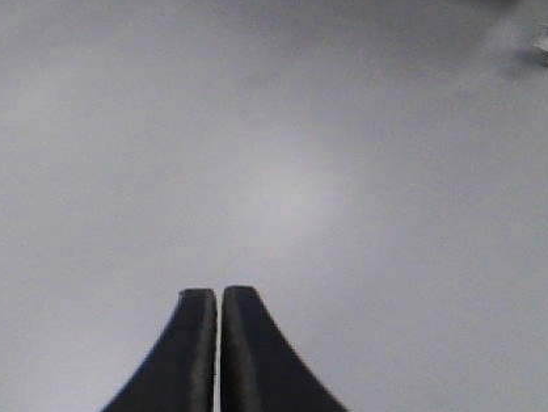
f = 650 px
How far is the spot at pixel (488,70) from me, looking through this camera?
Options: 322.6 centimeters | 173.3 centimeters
173.3 centimeters

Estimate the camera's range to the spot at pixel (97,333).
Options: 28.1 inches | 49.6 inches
49.6 inches

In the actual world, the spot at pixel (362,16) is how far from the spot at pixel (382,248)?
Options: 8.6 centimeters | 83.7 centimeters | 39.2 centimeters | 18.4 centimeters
83.7 centimeters

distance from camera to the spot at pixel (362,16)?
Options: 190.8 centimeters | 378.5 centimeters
190.8 centimeters

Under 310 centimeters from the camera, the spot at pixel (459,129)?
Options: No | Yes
Yes

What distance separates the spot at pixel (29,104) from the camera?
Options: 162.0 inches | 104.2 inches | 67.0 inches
67.0 inches

